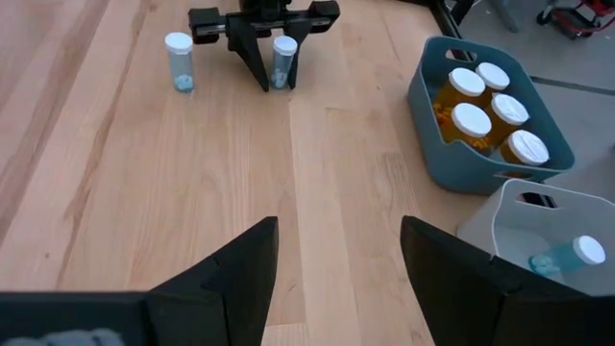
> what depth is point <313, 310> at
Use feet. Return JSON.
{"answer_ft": 0.9}
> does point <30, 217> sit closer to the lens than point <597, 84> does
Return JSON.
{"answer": true}
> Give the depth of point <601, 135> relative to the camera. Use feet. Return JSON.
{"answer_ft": 6.8}
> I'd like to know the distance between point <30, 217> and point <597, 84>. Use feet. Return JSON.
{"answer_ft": 11.3}
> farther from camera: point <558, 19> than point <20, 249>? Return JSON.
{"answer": true}
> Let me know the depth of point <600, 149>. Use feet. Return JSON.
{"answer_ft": 6.5}
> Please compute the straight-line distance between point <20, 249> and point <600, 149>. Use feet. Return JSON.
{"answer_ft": 9.0}
